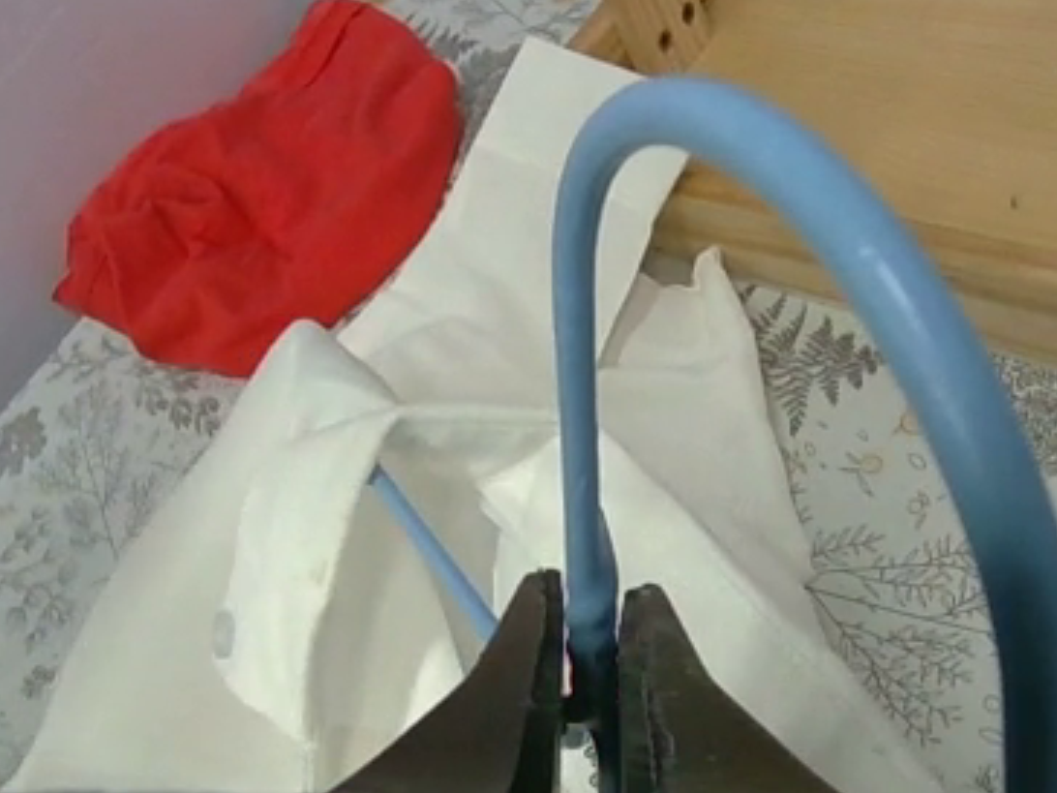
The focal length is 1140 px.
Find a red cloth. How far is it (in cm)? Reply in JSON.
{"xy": [265, 210], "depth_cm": 66.1}
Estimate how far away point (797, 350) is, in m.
0.49
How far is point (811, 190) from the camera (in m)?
0.07
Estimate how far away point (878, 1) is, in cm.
57.6
